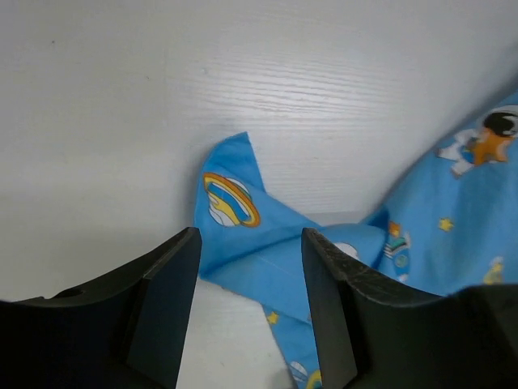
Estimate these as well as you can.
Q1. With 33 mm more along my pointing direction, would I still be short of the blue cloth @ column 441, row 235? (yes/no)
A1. yes

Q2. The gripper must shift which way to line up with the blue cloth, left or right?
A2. Right, judging by the image.

